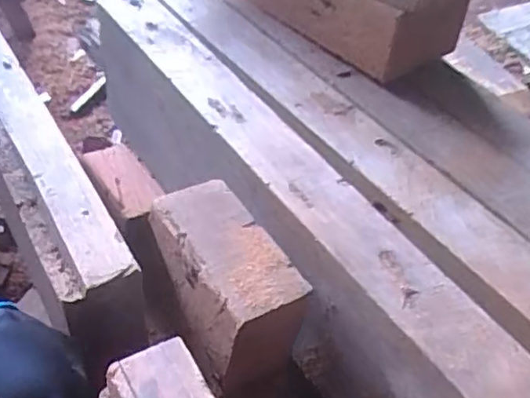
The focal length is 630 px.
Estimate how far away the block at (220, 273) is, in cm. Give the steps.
Edges: (177, 190), (277, 371)
Physical size: about 14.0 cm
Size in the image = sqrt((277 - 177)^2 + (371 - 190)^2) = 207 px
Distance from the camera = focal length * physical size / size in the image = 630 * 14.0 / 207 = 42.6 cm
